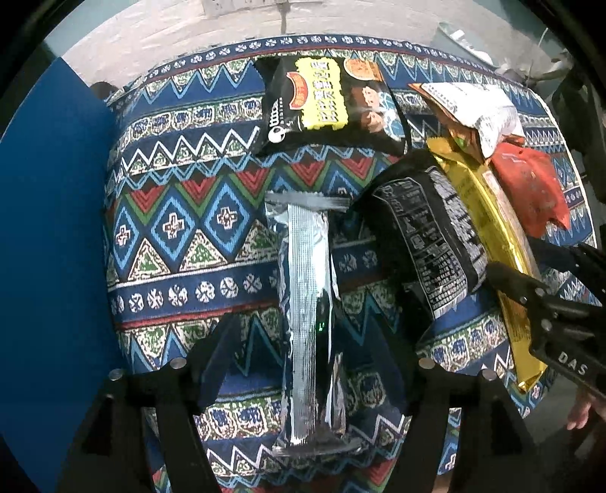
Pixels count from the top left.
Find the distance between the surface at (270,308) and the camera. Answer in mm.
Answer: Approximately 125 mm
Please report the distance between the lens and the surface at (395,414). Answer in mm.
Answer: Approximately 111 mm
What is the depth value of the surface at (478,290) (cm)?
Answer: Approximately 13.7 cm
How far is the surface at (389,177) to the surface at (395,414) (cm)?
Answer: Approximately 14.6 cm
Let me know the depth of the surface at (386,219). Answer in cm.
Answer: Approximately 12.5 cm
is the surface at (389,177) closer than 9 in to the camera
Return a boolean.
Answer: True
